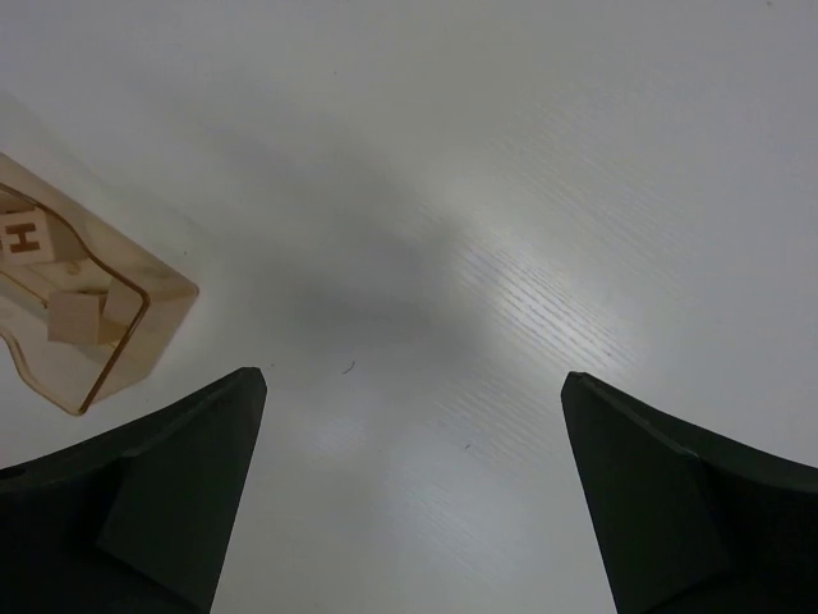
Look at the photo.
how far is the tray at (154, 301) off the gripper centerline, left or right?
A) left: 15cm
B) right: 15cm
A
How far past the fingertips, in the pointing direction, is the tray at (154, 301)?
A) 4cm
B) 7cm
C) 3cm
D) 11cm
D
